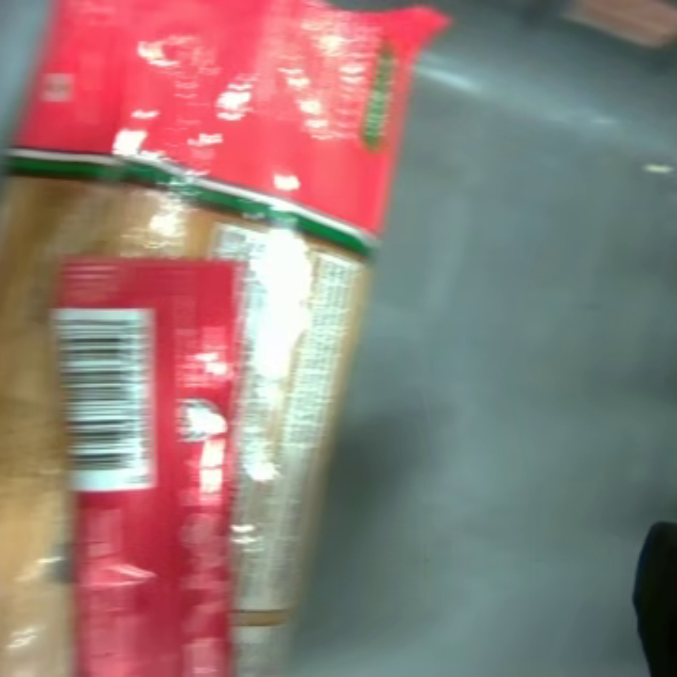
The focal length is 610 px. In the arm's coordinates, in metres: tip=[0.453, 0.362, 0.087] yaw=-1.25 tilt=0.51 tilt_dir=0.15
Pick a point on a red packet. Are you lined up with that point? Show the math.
Red packet: at (147, 309)
Going straight down, the gripper lands at: (276, 484)
Offset right in the picture ≈ -0.027 m
Offset up in the picture ≈ 0.040 m
Picture right, in the arm's axes = (cos(yaw), sin(yaw)) = (cos(-1.25), sin(-1.25)) = (0.315, -0.949)
Picture up, in the arm's axes = (-sin(yaw), cos(yaw)) = (0.949, 0.315)
Move = offset right × picture right + offset up × picture up = -0.027 × (0.315, -0.949) + 0.040 × (0.949, 0.315) = (0.029, 0.038) m
Target = tip + move = (0.453, 0.362) + (0.029, 0.038) = (0.482, 0.400) m
Length of the move = √(0.029² + 0.038²) = 0.048 m
Lined up (within 0.02 m)? 0.048 ≥ 0.02, so no
